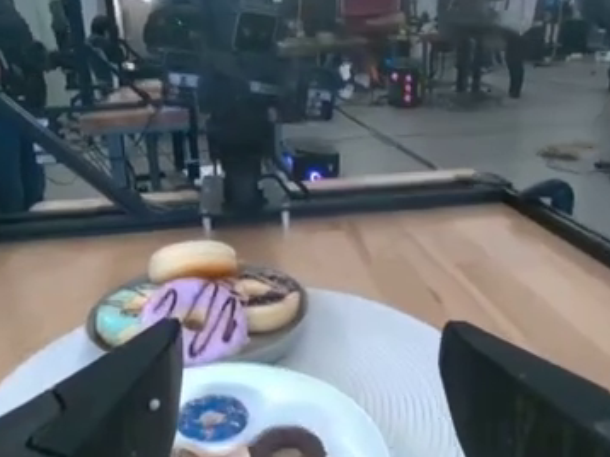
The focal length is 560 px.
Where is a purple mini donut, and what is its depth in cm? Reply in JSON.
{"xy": [189, 299], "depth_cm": 43.7}
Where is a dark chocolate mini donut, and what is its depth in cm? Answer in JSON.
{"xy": [288, 456], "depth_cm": 31.4}
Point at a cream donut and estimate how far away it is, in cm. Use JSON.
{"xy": [189, 260], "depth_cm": 49.4}
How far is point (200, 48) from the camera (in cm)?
56.6
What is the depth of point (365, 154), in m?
3.878
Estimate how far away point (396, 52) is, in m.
4.753
